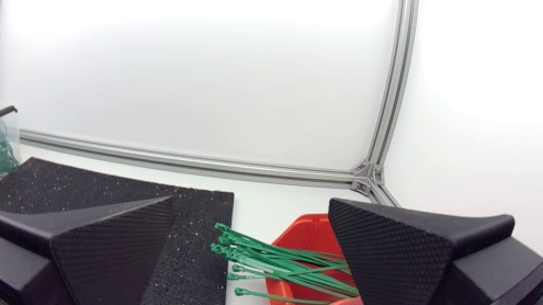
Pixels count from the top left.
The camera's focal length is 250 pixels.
- true distance pixel (370, 275) to the red box located at (310, 237): 27.7 cm
- camera-to-red box located at (310, 237) distance: 33.6 cm
- more distant of pixel (370, 275) / pixel (465, 119): Pixel (465, 119)
- pixel (302, 74) distance to camera: 57.8 cm
- pixel (388, 128) camera depth: 60.9 cm
- farther of pixel (177, 14) and pixel (301, 168): Pixel (301, 168)
